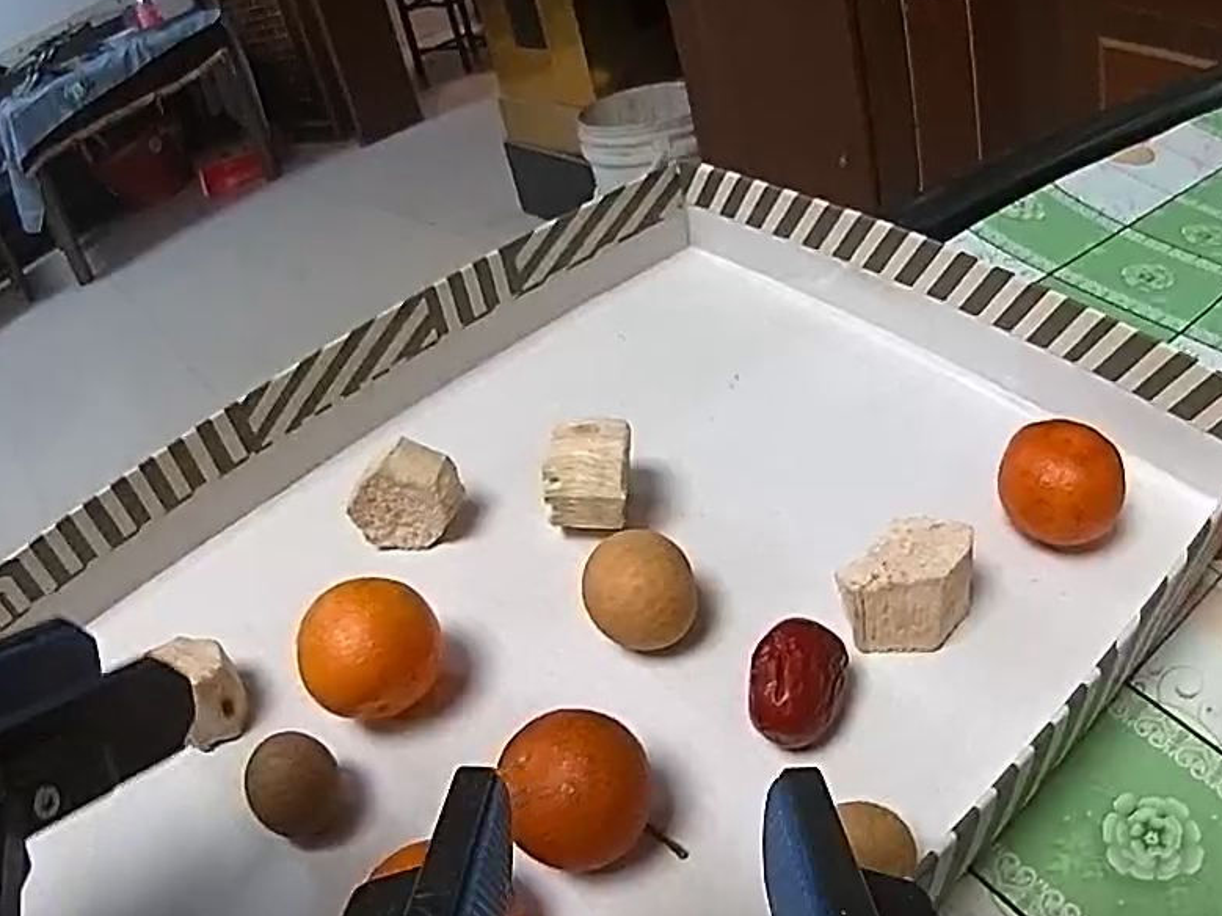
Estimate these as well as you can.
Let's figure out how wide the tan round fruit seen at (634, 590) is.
0.026 meters, roughly.
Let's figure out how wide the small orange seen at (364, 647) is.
0.034 meters, roughly.
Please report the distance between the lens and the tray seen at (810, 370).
I'd estimate 0.288 meters.
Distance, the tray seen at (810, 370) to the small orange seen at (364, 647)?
The distance is about 0.160 meters.
